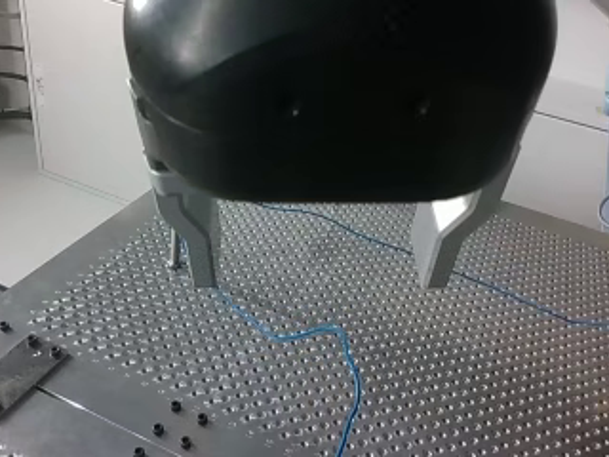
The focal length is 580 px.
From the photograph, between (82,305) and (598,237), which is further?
(598,237)

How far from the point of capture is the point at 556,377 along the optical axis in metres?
0.69

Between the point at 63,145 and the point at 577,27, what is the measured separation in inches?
63.56

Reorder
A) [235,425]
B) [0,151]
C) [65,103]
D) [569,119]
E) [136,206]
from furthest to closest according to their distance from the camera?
[0,151], [65,103], [569,119], [136,206], [235,425]

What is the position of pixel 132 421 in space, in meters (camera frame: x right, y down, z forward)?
(-0.163, 0.182, 0.535)

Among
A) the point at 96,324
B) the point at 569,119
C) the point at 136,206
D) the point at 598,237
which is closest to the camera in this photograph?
the point at 96,324

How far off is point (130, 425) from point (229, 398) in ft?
0.33

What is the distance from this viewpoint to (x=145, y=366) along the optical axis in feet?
1.94

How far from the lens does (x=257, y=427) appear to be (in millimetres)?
555

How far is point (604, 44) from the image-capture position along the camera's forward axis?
1406 mm

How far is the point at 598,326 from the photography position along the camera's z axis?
0.79 metres

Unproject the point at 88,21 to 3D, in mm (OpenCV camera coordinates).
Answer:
(-647, -618, 1729)

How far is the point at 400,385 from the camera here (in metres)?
0.63

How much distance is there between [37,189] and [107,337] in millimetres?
1619

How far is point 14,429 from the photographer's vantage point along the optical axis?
0.51 metres

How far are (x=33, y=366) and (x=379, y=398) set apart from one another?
356 millimetres

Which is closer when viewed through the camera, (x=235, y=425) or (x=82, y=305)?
(x=235, y=425)

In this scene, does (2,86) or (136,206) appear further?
(2,86)

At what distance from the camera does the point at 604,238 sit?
993 mm

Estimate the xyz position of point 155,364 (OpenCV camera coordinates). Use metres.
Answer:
(-0.157, 0.143, 0.598)

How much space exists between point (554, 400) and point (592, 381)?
7.1cm

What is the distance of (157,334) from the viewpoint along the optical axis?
63.5 cm
